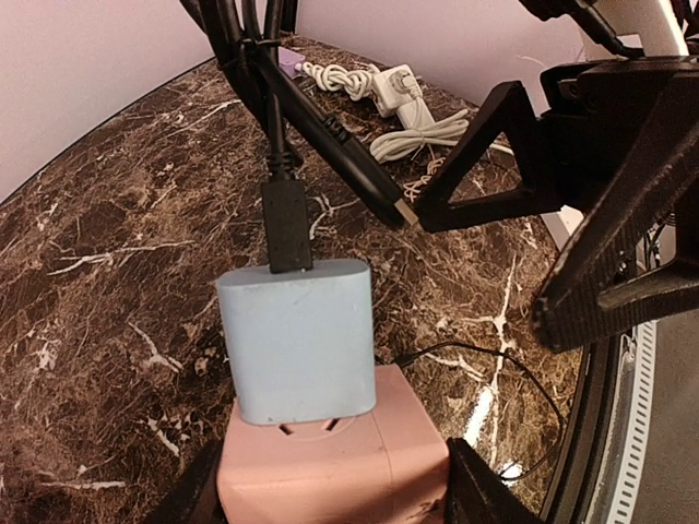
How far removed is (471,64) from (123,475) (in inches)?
31.66

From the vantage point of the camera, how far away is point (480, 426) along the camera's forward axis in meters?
0.296

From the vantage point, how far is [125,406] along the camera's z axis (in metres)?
0.262

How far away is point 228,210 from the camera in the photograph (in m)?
0.392

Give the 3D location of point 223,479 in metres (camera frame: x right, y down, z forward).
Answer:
(-0.027, 0.050, 0.074)

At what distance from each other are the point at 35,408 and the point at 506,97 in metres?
0.414

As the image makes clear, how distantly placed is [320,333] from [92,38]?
1.819 feet

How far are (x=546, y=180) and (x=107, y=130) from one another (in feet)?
1.787

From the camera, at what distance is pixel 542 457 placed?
0.281 metres

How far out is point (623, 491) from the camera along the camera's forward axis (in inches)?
10.15

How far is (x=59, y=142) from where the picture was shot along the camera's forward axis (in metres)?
0.419

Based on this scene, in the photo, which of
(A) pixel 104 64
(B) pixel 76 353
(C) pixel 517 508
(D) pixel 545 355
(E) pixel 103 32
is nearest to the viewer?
(C) pixel 517 508

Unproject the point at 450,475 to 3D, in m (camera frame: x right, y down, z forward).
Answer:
(0.028, 0.054, 0.082)

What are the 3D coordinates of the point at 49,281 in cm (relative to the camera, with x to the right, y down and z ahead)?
(-30.3, 1.9, 31.0)

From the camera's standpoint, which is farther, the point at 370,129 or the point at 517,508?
the point at 370,129

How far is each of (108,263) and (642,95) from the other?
16.51 inches

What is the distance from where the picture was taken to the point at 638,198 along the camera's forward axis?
6.5 centimetres

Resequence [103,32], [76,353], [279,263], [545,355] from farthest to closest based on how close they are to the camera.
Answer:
[103,32] → [545,355] → [76,353] → [279,263]

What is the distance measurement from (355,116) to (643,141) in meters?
0.498

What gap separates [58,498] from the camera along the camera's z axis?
0.670 ft

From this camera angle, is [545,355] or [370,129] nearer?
[545,355]

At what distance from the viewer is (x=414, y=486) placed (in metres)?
0.079

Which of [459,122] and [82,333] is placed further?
[459,122]
